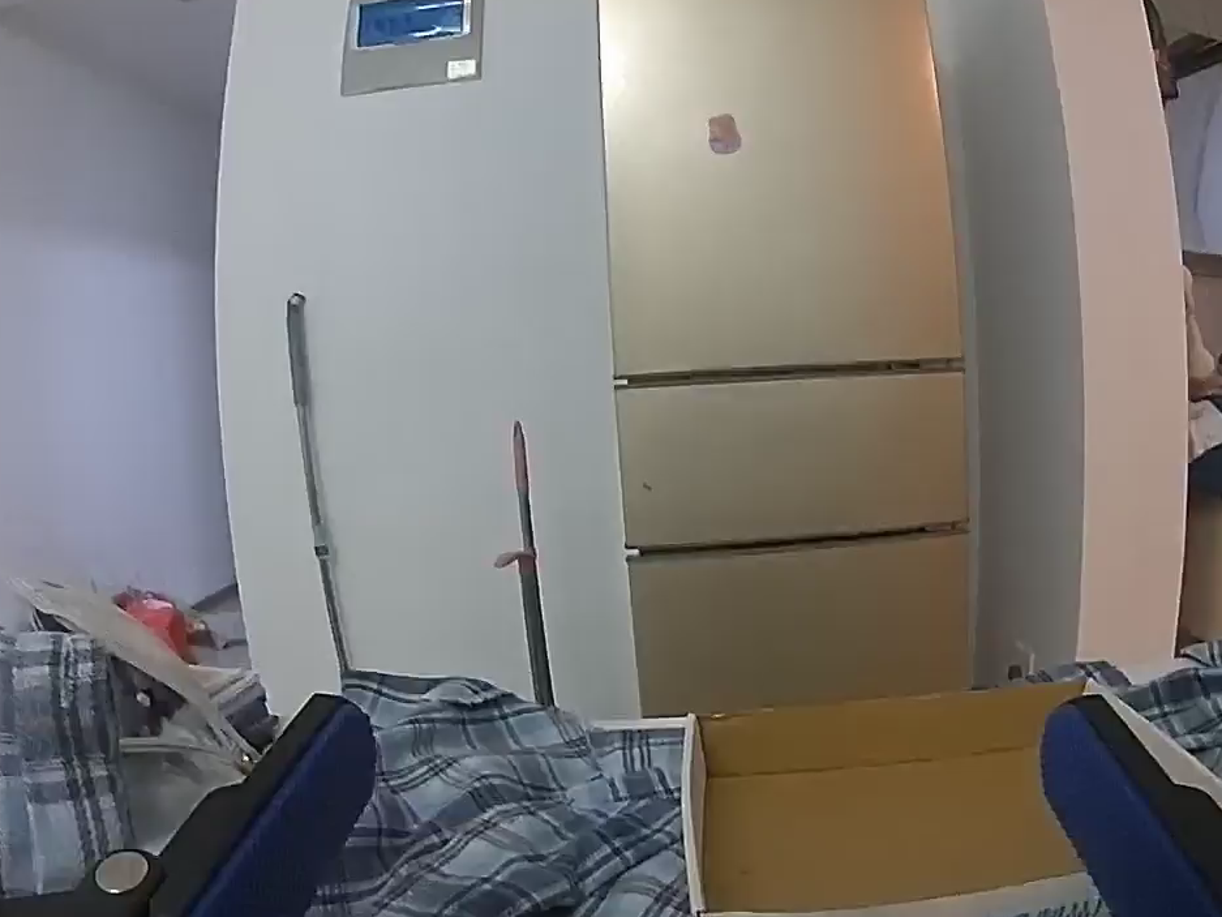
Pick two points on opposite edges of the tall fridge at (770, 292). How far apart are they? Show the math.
Physical size ≈ 51.2 cm
Edges: (612, 303), (956, 280)
Size in the image = sqrt((956 - 612)^2 + (303 - 280)^2) = 345 px
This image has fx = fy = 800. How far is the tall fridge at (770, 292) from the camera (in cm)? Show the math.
Depth = focal length * physical size / size in the image = 800 * 51.2 / 345 = 118.7 cm
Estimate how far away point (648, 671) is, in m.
1.18
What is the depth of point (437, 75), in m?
1.53
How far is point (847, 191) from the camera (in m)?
1.12
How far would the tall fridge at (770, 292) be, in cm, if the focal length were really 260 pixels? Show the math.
Depth = focal length * physical size / size in the image = 260 * 51.2 / 345 = 38.6 cm
